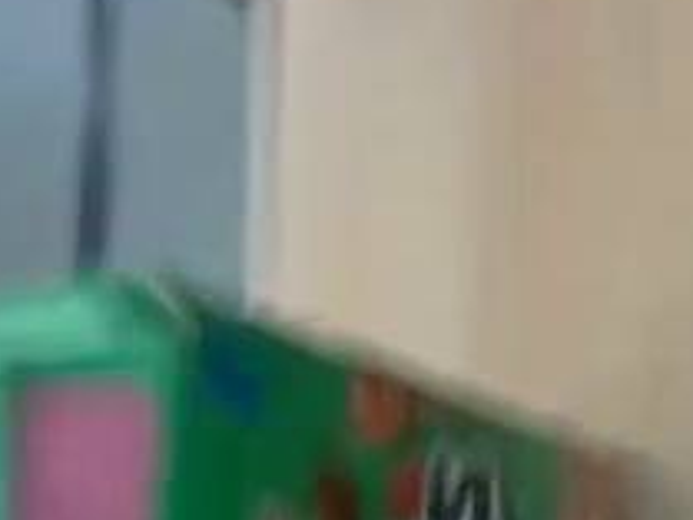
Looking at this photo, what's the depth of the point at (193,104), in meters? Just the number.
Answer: 1.666
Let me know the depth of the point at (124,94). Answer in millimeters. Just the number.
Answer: 1765
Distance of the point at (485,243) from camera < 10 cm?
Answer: No
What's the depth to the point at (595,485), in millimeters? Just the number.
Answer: 186
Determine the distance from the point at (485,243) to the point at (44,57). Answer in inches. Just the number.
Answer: 69.8
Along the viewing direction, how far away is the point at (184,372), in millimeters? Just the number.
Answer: 111
